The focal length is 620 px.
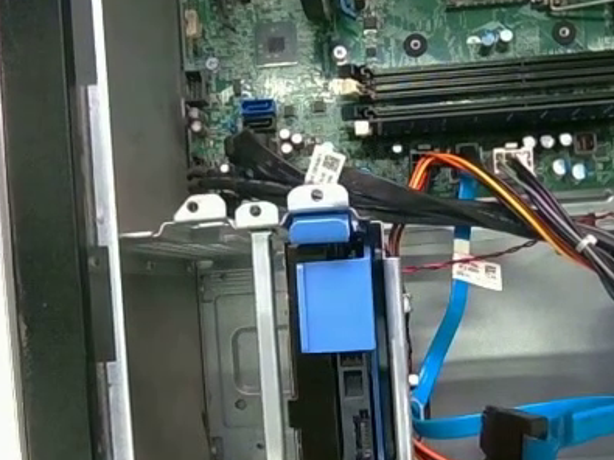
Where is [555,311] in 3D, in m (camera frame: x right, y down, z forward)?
(0.133, 0.043, 0.319)

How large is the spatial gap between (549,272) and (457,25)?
0.449 feet

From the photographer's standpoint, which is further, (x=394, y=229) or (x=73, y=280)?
(x=394, y=229)

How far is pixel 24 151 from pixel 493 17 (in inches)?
9.51

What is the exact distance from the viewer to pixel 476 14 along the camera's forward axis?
320mm

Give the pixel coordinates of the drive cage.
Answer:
(255,370)

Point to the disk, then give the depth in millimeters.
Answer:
[333,303], 175 millimeters

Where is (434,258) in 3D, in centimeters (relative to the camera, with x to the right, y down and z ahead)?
(6.9, 1.6, 32.9)

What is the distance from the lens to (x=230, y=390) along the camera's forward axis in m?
0.330

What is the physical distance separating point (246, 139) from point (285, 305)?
0.112 meters

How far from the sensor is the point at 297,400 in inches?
7.03

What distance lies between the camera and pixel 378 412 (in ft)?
0.585

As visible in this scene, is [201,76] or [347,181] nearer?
[347,181]

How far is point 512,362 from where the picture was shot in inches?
12.58

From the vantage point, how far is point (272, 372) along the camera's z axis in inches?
7.01

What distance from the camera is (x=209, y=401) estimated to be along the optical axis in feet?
1.082

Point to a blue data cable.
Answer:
(558, 415)

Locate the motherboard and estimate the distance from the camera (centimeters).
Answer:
[471, 16], 32.0 centimeters

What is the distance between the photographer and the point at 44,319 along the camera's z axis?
0.167m

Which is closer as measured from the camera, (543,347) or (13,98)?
(13,98)
